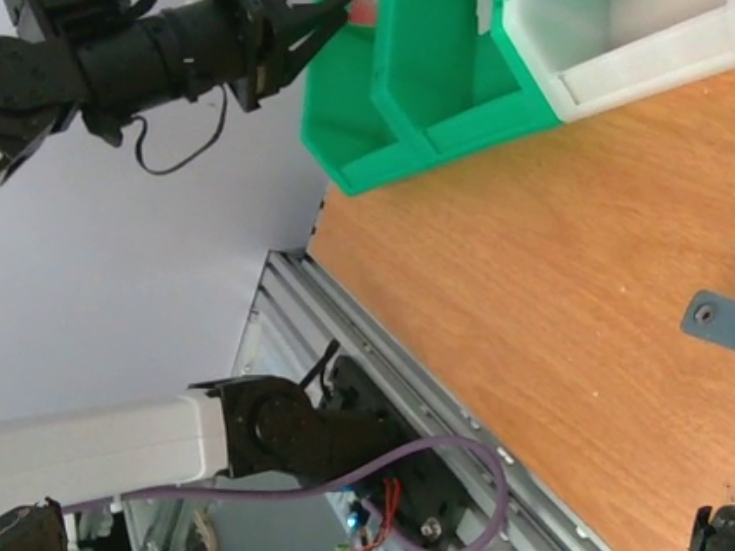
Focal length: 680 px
> Nearer to camera: the point at 500,520, or the point at 718,415?
The point at 718,415
> Estimate how far the point at 500,520 lies from the point at 409,368 in the physical scene. Measure in metres.
Roughly 0.148 m
> The point at 76,285 is how far from the camera (metres)?
Roughly 0.697 m
> How far does the point at 409,368 lie from the point of view of this shot (metres)?
Roughly 0.534 m
